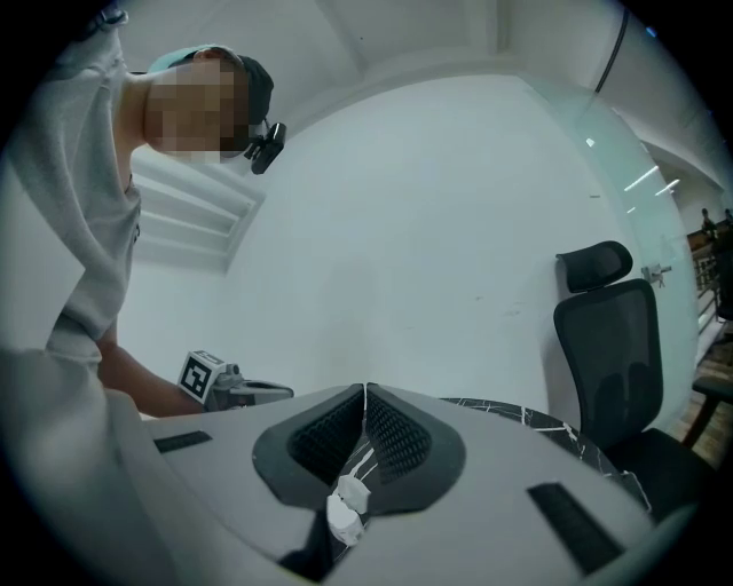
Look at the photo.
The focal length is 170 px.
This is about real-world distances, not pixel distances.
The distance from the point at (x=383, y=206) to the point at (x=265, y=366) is 1.11 metres.
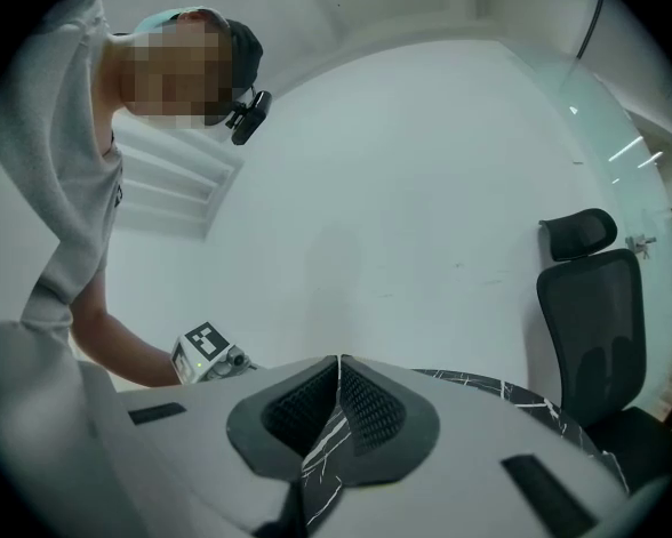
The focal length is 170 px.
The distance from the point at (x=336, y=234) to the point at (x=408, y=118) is 0.65 metres.
